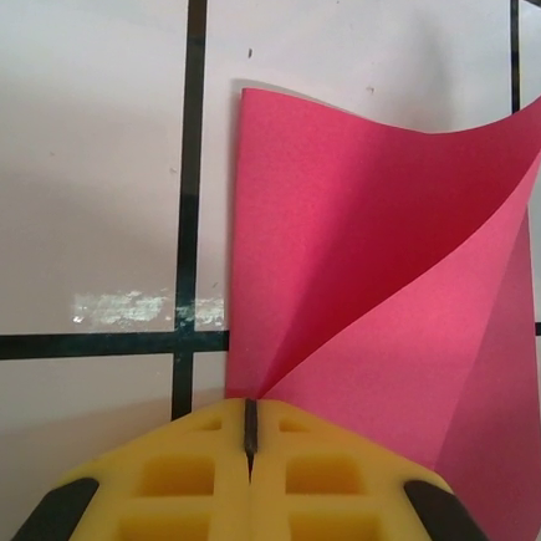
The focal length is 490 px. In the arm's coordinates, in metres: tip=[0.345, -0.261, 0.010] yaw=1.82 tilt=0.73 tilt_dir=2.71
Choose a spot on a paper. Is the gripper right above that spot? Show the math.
Paper: pixel (383, 297)
Where the gripper would land: (244, 420)
Offset right in the image ≈ 0.031 m
Offset up in the image ≈ 0.024 m
Image right, in the arm's axes = (cos(yaw), sin(yaw)) = (cos(1.82), sin(1.82)) = (-0.247, 0.969)
Image up, in the arm's axes = (-sin(yaw), cos(yaw)) = (-0.969, -0.247)
Move = offset right * image right + offset up * image up = 0.031 * (-0.247, 0.969) + 0.024 * (-0.969, -0.247) = (-0.031, 0.024) m
Target = tip + move = (0.345, -0.261) + (-0.031, 0.024) = (0.314, -0.237) m
Length of the move = sqrt((-0.031)^2 + 0.024^2) = 0.039 m
Lined up (within 0.02 m)? 0.039 >= 0.02, so no
